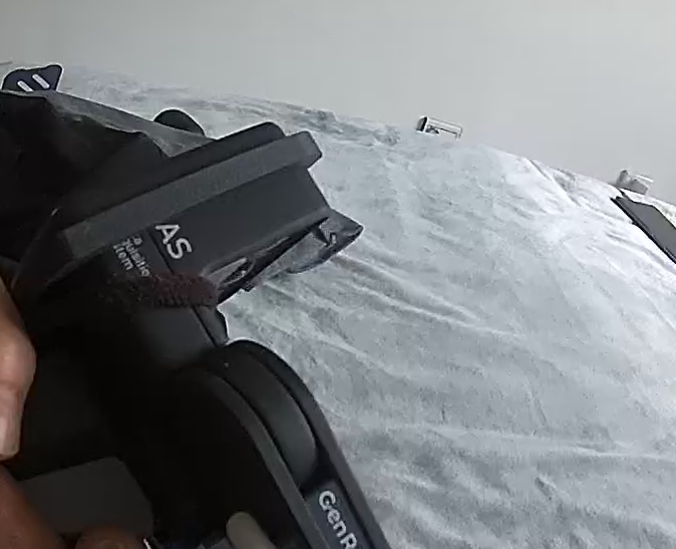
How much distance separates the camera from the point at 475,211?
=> 74.4 cm.
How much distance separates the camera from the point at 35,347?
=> 18.1 cm.
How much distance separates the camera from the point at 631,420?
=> 47.1 cm.
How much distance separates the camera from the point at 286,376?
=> 16.3 cm.
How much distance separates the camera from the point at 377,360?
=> 45.4 cm.
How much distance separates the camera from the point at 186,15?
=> 139.8 cm.
